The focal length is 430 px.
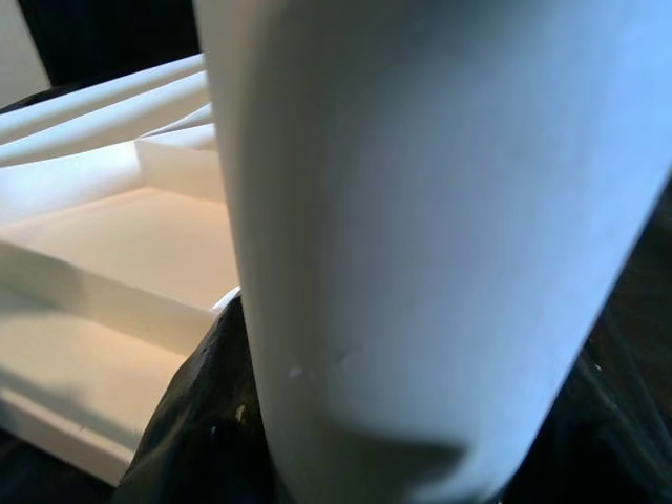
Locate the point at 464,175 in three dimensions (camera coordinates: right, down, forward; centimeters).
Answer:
(1.4, -0.8, 4.7)

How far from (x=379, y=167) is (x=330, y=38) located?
1.4 centimetres

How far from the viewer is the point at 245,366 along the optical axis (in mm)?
64

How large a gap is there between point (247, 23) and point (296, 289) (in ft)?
0.10

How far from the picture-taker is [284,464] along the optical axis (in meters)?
0.06

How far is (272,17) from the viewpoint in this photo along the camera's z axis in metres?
0.04

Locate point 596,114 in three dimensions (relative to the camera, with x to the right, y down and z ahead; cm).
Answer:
(2.8, -1.4, 4.6)

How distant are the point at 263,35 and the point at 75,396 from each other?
15.2 cm

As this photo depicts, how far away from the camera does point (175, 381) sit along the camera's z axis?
0.207 ft

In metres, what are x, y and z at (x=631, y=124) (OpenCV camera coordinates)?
(0.033, -0.014, 0.048)

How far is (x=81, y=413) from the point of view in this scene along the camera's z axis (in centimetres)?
13.9

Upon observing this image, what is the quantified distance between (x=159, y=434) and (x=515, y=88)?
6.2 cm

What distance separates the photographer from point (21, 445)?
145 mm

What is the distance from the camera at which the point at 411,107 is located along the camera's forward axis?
4.4 cm

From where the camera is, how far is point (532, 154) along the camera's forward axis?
0.151 feet

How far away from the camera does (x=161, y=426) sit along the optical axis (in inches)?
2.30
